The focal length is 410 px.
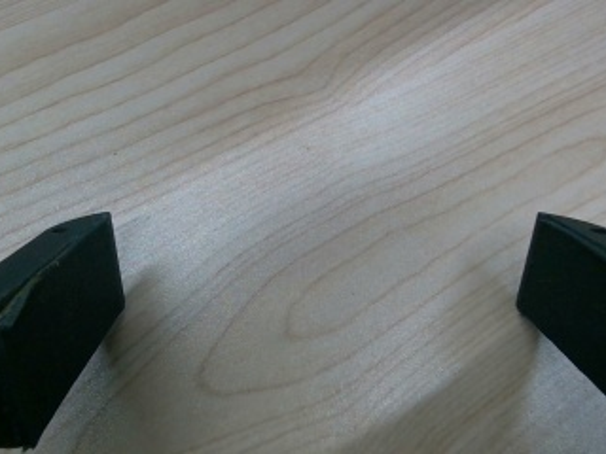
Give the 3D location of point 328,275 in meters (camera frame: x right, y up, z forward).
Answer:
(0.004, -0.008, 0.068)

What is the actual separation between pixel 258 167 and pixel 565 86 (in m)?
0.066

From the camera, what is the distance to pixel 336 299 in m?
0.066

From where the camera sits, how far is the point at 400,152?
7.8 centimetres

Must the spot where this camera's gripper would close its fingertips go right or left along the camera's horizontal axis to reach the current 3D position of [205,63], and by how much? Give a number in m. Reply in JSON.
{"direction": "left", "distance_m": 0.025}

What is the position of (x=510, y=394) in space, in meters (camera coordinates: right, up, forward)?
(0.031, -0.025, 0.063)

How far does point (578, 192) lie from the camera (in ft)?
0.252

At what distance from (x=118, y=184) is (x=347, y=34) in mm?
57

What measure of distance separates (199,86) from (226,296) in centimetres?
4.3

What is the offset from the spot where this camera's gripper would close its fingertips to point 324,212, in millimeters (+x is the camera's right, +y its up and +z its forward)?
(-1, 10, -42)

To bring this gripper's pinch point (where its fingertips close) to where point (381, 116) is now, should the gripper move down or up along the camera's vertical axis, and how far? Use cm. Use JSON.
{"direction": "up", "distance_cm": 2.9}

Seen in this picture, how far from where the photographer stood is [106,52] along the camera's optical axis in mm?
84

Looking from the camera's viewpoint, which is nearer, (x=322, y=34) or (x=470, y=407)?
(x=470, y=407)

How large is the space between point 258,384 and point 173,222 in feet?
0.100

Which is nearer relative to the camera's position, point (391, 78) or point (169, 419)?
point (169, 419)

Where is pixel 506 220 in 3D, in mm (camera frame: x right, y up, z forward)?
(36, 1, 74)

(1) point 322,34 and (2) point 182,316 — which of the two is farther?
(1) point 322,34

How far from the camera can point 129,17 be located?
88 millimetres

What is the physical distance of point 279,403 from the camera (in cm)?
6.0

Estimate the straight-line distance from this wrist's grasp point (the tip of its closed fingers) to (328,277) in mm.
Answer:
46

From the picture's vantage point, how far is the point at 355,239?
0.071 m

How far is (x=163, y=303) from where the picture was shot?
0.213 feet

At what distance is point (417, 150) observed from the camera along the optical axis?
7.8 cm

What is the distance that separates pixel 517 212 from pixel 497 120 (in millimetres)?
20

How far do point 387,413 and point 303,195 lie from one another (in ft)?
0.122
